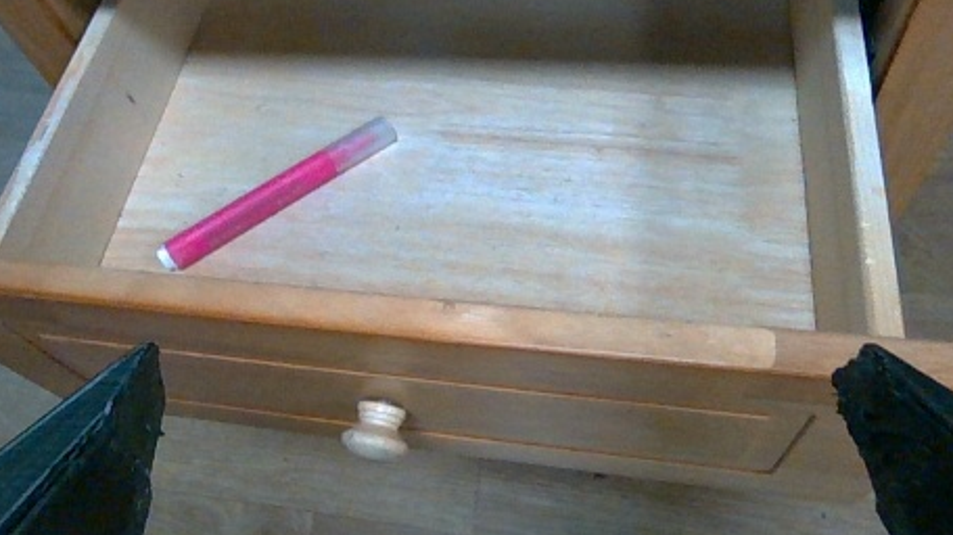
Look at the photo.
end effector to the pink marker axial:
11 inches
end effector to the drawer @ (x=613, y=260) axial:
9 inches
end effector to the round wooden knob axial:
5 inches
fingertip-to-pink marker lateral offset:
left by 3 inches
Image-frame vertical shift to point the gripper at the round wooden knob:
down
the round wooden knob lateral side relative to the gripper:
left
